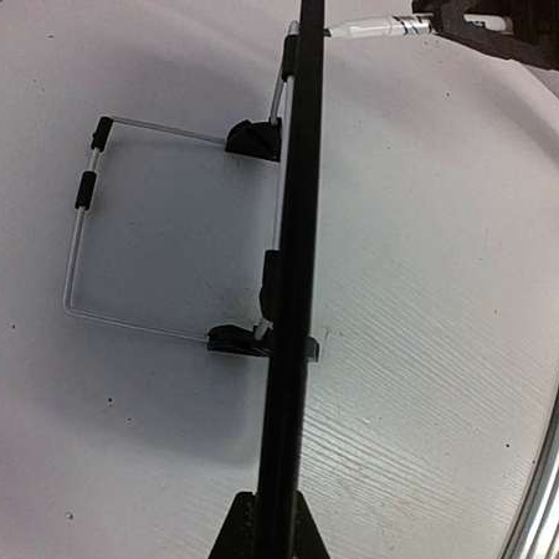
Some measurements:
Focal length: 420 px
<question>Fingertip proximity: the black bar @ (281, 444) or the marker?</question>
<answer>the black bar</answer>
